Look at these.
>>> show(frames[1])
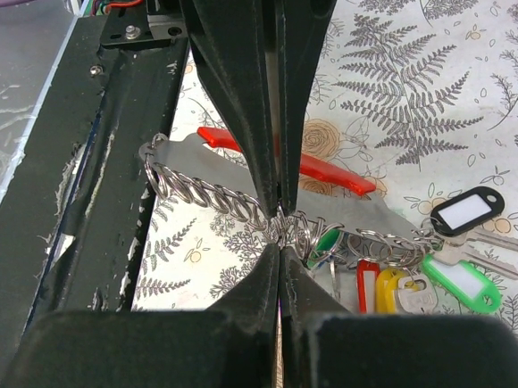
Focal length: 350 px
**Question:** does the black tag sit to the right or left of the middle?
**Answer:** right

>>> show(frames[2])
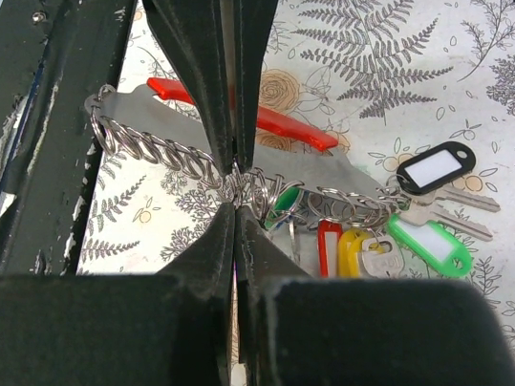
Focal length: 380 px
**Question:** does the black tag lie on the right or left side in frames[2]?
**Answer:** right

